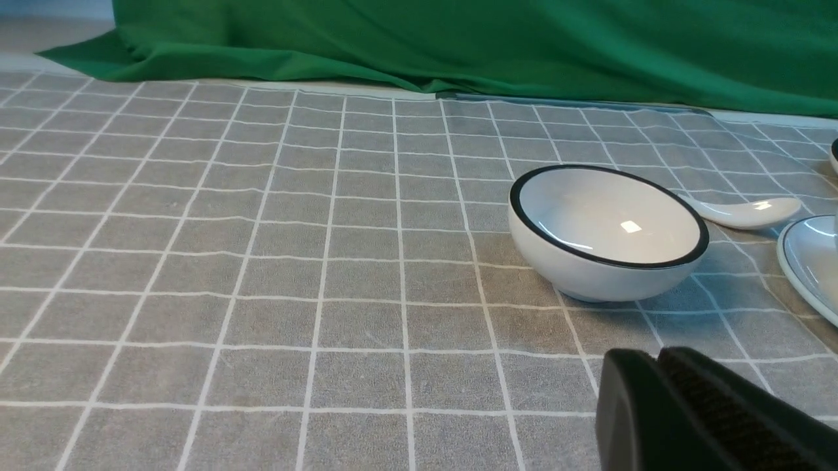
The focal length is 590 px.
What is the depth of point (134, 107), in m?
0.511
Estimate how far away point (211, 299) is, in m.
0.327
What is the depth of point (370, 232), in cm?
39.3
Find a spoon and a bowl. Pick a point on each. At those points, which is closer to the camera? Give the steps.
Spoon: pixel (749, 216), depth ≈ 43.2 cm
Bowl: pixel (609, 236), depth ≈ 36.9 cm
Depths: 36.9 < 43.2
Closer: bowl
